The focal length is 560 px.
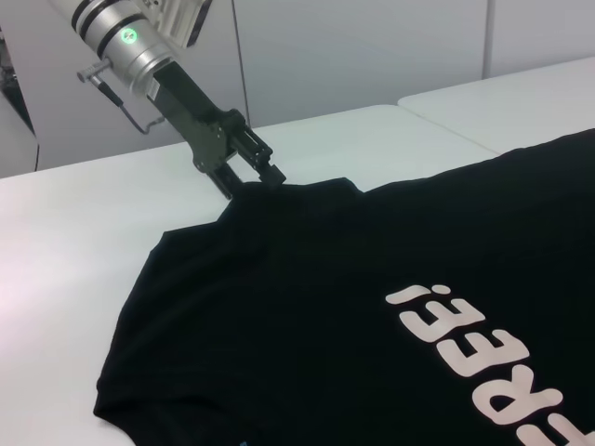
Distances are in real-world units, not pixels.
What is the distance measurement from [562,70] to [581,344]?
2.335 feet

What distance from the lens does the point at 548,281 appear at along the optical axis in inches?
16.98

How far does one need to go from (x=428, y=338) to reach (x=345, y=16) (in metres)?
0.614

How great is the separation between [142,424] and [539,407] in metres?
0.232

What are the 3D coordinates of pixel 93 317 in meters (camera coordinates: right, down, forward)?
(-0.165, 0.073, 0.448)

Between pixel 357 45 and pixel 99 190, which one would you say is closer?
pixel 99 190

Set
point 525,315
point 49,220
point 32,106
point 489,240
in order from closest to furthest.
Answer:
point 525,315, point 489,240, point 49,220, point 32,106

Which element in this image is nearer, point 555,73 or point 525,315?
point 525,315

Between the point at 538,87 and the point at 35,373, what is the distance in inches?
31.15

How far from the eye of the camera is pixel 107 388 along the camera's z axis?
1.206 ft

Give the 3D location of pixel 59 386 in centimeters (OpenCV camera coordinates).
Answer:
(-16.4, 10.9, 38.3)

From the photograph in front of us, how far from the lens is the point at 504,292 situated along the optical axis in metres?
0.423

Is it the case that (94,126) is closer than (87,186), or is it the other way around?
(87,186)

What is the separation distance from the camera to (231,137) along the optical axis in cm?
50.4

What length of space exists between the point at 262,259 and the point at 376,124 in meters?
0.375

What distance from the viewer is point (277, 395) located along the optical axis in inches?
13.70

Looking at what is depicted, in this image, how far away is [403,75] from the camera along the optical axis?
0.924 meters

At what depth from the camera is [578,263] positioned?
0.449 meters

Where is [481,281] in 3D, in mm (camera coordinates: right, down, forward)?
(138, 44, 437)

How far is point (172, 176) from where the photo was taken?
687 millimetres

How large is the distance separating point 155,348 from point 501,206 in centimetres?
34.1

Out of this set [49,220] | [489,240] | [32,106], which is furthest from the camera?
[32,106]

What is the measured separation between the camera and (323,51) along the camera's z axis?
0.872 metres
